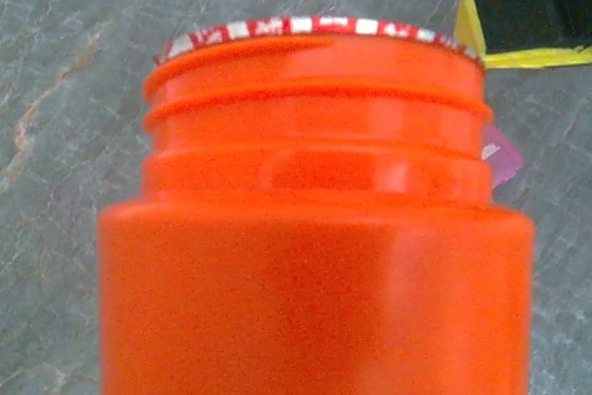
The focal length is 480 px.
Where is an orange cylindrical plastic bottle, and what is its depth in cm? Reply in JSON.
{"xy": [314, 271], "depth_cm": 4.7}
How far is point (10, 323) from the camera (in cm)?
24.9
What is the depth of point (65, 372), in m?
0.244
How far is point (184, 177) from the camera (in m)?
0.054
